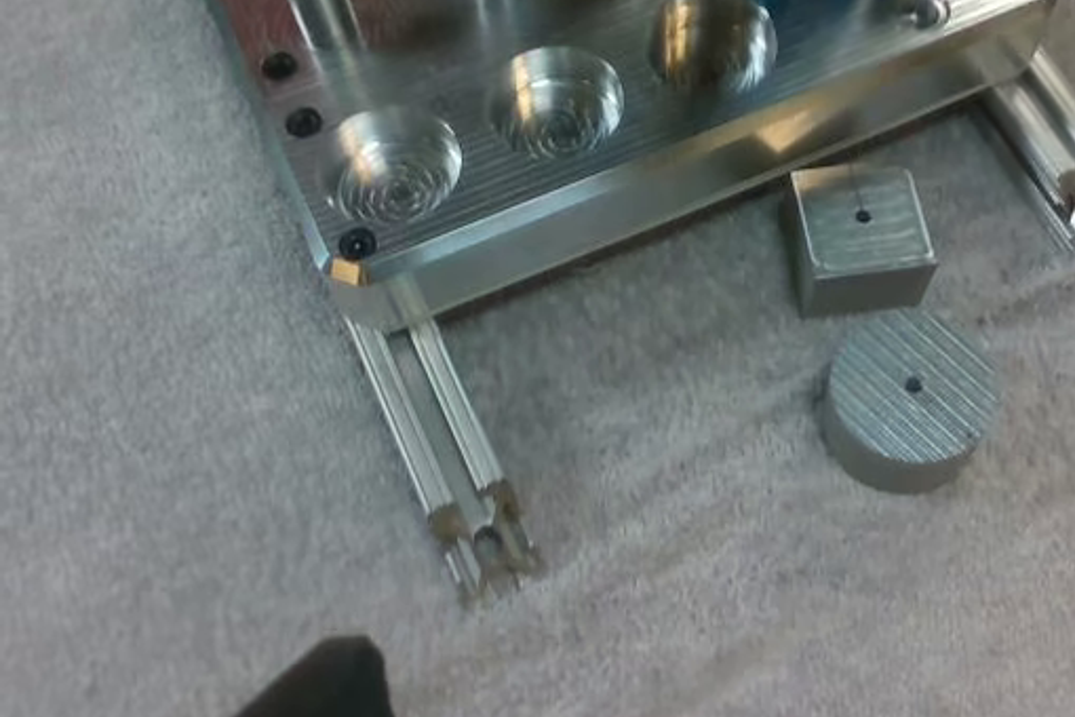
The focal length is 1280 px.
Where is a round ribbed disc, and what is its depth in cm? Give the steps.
Pixel: (911, 399)
Edge pixels: (855, 478), (953, 330)
Span in pixels = sqrt((953 - 855)**2 + (478 - 330)**2) = 178 px
Real span ~ 5.3 cm
Distance from the camera = focal length * real span / span in pixels = 1280 * 5.3 / 178 = 38.1 cm
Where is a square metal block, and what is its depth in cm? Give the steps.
Pixel: (865, 256)
Edge pixels: (791, 246), (925, 229)
Span in pixels = sqrt((925 - 791)**2 + (246 - 229)**2) = 135 px
Real span ~ 4.2 cm
Distance from the camera = focal length * real span / span in pixels = 1280 * 4.2 / 135 = 39.8 cm
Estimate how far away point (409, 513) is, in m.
0.39
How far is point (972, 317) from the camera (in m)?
0.42
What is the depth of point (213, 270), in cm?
42.1
